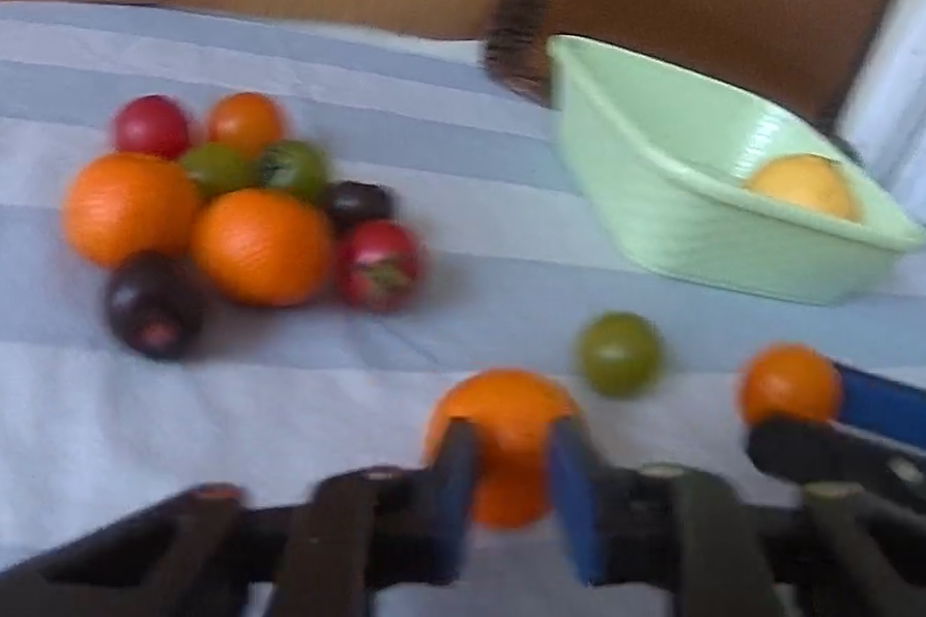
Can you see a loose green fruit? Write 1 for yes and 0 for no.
1
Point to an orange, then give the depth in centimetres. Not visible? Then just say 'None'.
(505, 434), 14.7 cm
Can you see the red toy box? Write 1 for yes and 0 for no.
0
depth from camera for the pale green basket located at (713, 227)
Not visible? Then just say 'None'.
About 30.1 cm from the camera.
